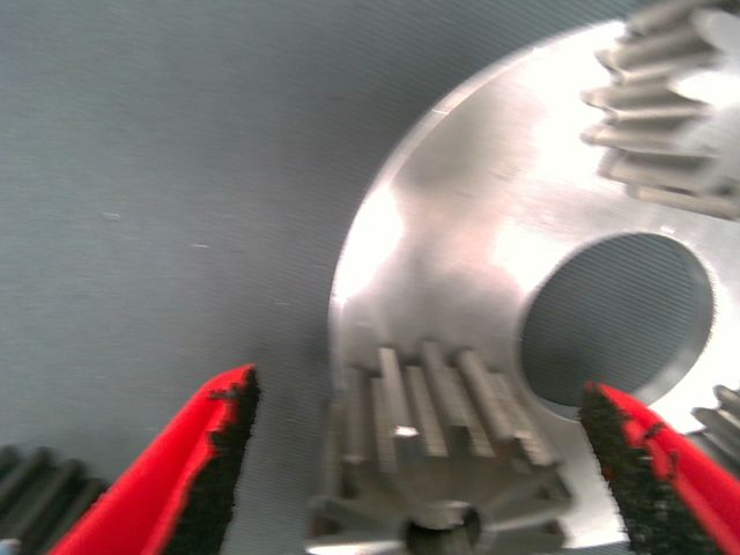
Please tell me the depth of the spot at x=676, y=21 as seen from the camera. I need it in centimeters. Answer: About 8.3 cm from the camera.
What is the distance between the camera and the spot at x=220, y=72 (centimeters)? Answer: The camera is 9.1 cm from the spot at x=220, y=72.
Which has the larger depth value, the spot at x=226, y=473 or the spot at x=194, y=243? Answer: I'd go with the spot at x=194, y=243.
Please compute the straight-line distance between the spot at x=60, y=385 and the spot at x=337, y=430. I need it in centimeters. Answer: Roughly 7.5 cm.
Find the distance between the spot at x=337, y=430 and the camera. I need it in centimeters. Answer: Estimated at 9.1 cm.
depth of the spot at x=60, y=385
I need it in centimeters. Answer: Around 11.3 cm.
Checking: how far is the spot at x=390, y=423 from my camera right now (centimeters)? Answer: 8.8 cm from the camera.
